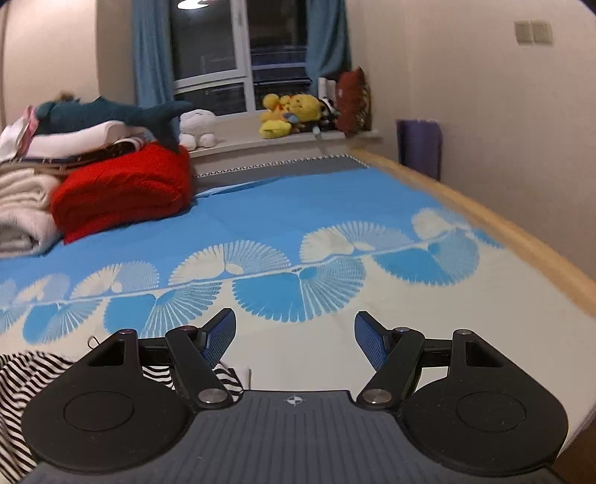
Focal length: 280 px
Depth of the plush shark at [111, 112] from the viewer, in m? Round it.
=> The plush shark at [111, 112] sits about 0.85 meters away.
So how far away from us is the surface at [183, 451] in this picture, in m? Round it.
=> Estimated at 0.04 meters.
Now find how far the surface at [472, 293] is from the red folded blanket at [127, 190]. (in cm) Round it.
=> That's roughly 102 centimeters.
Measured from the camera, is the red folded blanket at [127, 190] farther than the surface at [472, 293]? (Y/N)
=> Y
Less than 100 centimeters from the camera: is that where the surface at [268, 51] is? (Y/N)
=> N
